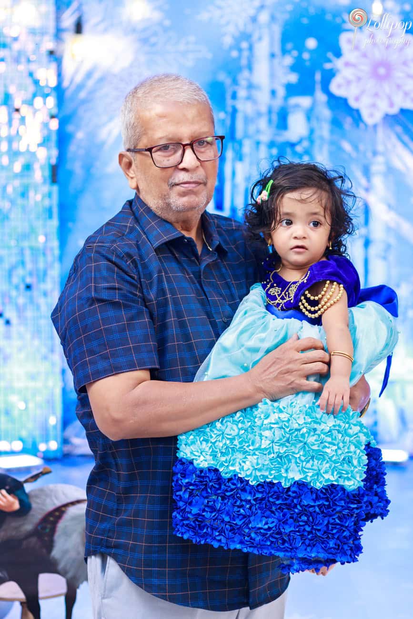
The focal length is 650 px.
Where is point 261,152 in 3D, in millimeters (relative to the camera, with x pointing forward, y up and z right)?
(3715, 902, 315)

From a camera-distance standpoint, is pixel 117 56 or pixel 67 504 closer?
pixel 67 504

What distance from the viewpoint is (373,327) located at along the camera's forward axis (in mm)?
1642

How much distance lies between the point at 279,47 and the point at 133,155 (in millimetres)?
2268

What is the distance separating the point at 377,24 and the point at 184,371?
2861 millimetres

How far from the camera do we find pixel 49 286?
3.64 metres

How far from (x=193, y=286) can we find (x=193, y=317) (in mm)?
98

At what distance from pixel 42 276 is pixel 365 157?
1.98 metres

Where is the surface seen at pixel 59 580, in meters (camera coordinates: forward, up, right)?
(3.00, -1.26, -0.68)

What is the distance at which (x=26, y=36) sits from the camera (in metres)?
3.56

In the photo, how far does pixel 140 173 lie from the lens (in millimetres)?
1760

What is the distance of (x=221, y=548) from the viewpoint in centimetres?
164

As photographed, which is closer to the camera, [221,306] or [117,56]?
[221,306]

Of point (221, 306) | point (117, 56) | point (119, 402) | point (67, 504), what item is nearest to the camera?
point (119, 402)

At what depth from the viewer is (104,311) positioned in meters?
1.51

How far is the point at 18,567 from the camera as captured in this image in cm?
304

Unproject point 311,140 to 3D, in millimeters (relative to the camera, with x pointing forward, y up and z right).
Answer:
(3734, 979, 606)

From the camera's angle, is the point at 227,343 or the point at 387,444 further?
the point at 387,444

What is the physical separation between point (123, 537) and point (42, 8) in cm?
305

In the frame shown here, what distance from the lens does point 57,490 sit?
10.3 feet

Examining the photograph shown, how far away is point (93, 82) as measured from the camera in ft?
12.1

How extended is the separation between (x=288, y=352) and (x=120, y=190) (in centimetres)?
251

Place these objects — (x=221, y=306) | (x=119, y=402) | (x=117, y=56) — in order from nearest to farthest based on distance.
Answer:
(x=119, y=402) < (x=221, y=306) < (x=117, y=56)
